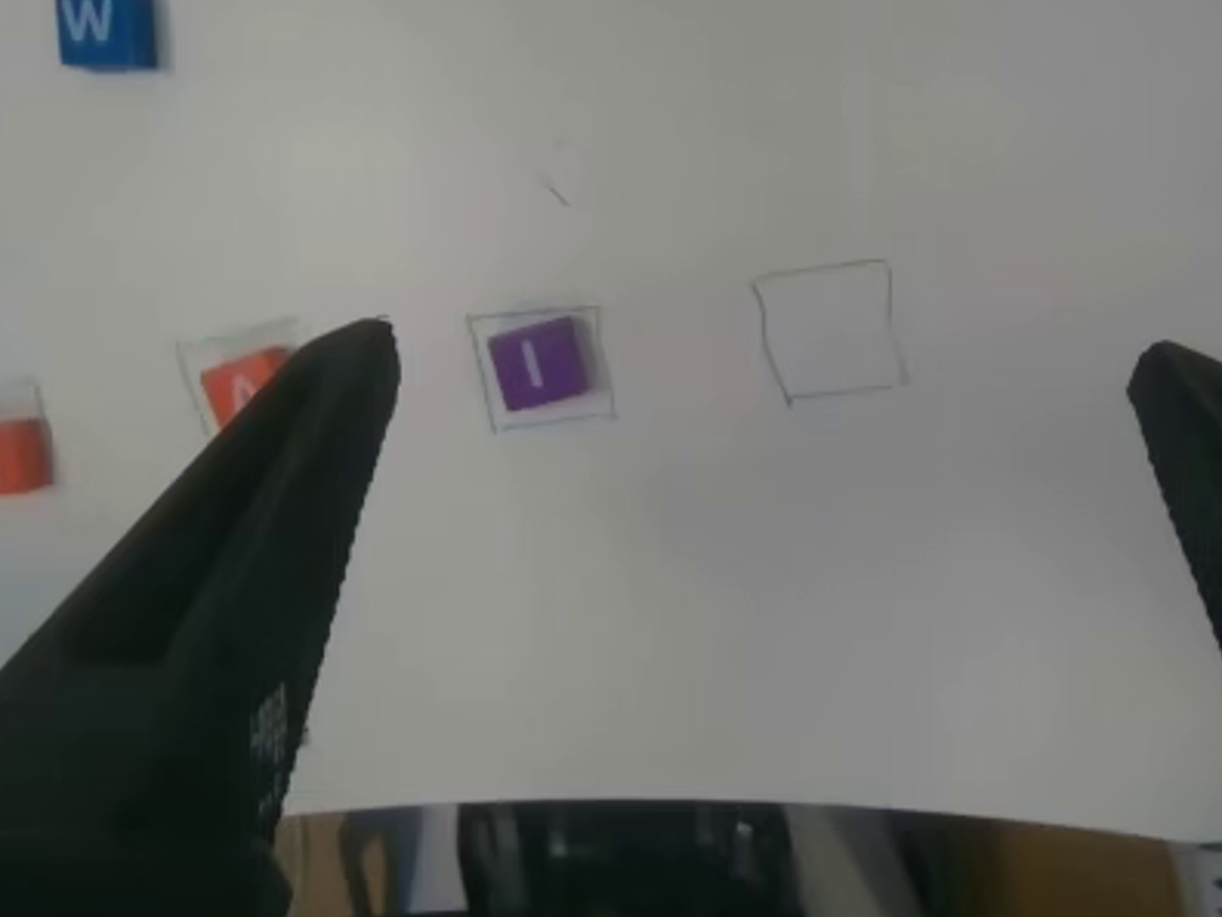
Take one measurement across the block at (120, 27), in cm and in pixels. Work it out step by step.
True size ≈ 3.3 cm
Opposite edges: (60, 27), (155, 27)
Size in pixels = 155 − 60 = 95 px
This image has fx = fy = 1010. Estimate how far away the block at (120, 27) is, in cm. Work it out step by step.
Distance from the camera = focal length × true size ÷ size in pixels = 1010 × 3.3 ÷ 95 = 35.1 cm
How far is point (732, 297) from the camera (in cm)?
37.6
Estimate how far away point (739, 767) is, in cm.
40.7
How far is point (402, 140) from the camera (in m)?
0.377
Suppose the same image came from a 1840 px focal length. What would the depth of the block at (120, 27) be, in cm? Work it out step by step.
Distance from the camera = focal length × true size ÷ size in pixels = 1840 × 3.3 ÷ 95 = 63.9 cm
